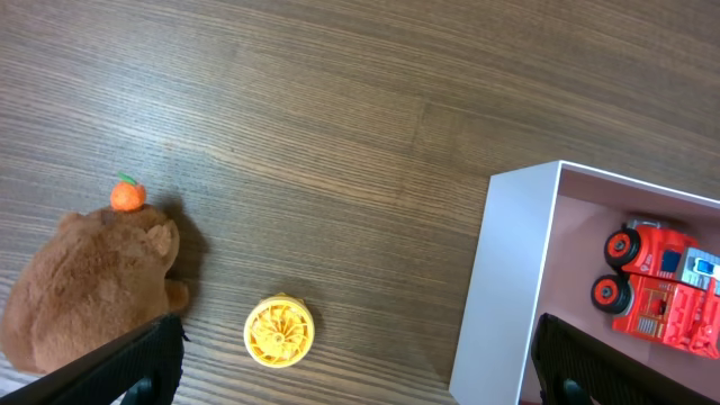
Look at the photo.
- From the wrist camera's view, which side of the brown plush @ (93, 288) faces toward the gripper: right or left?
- Right.
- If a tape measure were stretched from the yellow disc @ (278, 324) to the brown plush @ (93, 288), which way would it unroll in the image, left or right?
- Left.
